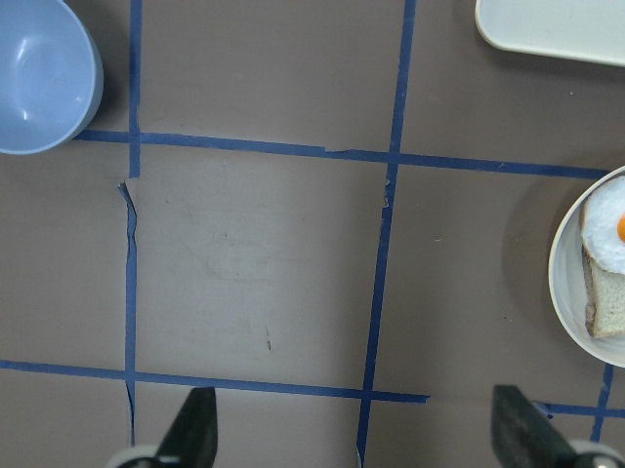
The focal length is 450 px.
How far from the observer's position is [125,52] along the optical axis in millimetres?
405

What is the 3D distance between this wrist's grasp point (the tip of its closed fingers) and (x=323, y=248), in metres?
0.277

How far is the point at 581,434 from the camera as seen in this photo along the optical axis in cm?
46.3

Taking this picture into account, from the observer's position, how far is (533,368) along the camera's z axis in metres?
0.452

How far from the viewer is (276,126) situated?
0.415m

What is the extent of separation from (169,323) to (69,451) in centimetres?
18.2

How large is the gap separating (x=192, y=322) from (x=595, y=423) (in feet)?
1.381

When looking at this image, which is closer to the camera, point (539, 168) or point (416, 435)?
point (539, 168)

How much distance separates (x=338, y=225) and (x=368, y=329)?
0.108 metres

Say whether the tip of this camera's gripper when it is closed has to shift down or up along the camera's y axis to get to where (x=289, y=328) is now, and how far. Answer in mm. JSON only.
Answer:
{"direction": "down", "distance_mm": 34}

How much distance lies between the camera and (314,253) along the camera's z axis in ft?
1.425

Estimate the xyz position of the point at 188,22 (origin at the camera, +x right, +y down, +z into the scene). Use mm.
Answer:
(-112, -189, 401)

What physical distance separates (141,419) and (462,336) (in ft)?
1.104

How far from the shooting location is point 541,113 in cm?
41.1

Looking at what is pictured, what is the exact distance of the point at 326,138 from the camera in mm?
416

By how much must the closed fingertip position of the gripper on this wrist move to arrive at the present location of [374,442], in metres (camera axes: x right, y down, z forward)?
(0.049, 0.156, 0.307)

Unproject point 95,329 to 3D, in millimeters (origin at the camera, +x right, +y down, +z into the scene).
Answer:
(-218, 93, 449)

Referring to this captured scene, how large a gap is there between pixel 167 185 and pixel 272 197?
9.9 centimetres

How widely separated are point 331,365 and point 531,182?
259 millimetres

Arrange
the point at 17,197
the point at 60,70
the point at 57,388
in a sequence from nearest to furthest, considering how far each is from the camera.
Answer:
the point at 60,70 < the point at 17,197 < the point at 57,388

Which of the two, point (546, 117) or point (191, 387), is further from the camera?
point (191, 387)

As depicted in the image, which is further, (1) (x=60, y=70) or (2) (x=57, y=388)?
(2) (x=57, y=388)

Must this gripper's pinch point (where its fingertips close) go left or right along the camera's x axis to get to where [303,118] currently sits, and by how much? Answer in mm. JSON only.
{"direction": "left", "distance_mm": 23}

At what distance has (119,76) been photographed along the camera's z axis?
0.409 meters

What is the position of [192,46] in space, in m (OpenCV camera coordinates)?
(-0.109, -0.169, 0.404)

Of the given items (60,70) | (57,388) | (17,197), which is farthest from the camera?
(57,388)

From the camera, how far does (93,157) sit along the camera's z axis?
421 mm
